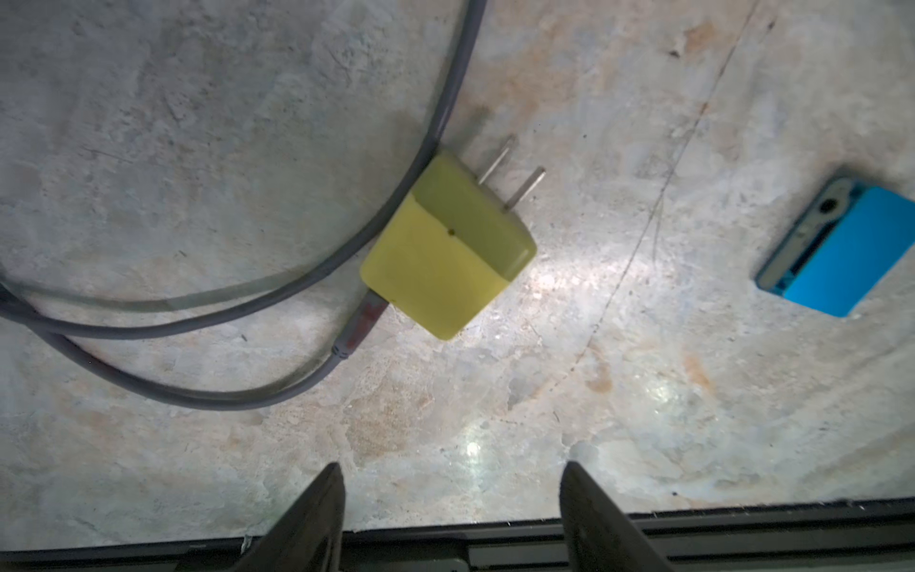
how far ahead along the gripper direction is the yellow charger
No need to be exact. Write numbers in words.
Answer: one inch
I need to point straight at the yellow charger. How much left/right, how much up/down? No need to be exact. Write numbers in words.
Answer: right by zero inches, then up by two inches
